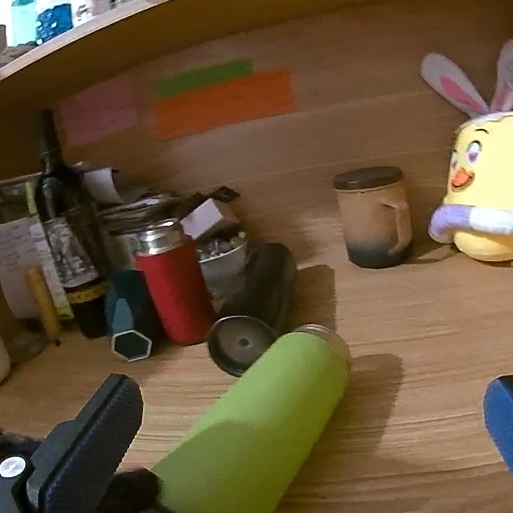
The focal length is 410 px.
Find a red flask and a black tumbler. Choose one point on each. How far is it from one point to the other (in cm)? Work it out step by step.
Red flask: pixel (165, 257), depth ≈ 38.4 cm
Black tumbler: pixel (253, 317), depth ≈ 33.2 cm
Gap across the image ≈ 10.7 cm
Depth gap = 38.4 − 33.2 = 5.2 cm
Distance = √(gap across the image² + depth gap²) = √(10.7² + 5.2²) = 11.9 cm
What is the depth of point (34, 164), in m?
0.58
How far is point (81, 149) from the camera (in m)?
0.59
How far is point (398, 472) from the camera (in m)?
0.22
